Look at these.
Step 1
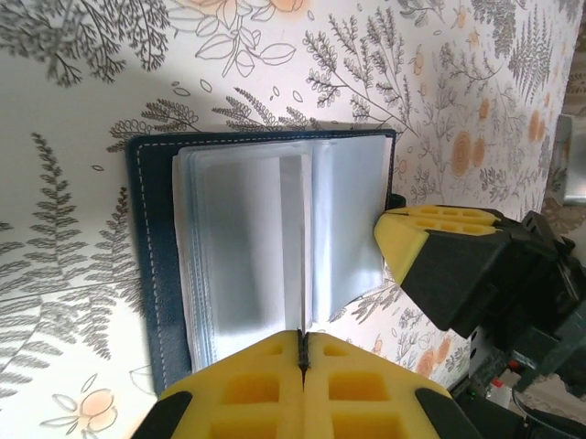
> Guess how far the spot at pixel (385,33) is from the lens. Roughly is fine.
0.20 m.
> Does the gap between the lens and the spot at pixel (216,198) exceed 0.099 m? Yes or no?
Yes.
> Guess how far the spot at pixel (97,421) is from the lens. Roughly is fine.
0.13 m.
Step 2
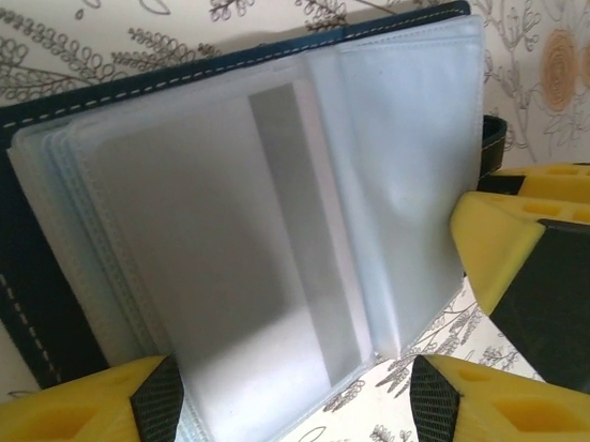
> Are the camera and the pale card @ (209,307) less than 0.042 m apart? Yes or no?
No.
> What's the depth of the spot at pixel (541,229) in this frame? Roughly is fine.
0.12 m.
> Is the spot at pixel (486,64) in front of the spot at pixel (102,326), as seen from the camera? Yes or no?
No.
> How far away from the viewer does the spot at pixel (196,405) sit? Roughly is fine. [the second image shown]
0.10 m.
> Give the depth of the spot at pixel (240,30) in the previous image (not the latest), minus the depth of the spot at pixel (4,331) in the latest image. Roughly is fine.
0.06 m.
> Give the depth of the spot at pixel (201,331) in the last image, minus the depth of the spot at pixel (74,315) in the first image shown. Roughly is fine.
-0.02 m.
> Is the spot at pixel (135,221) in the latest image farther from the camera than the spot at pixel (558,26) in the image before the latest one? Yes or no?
No.
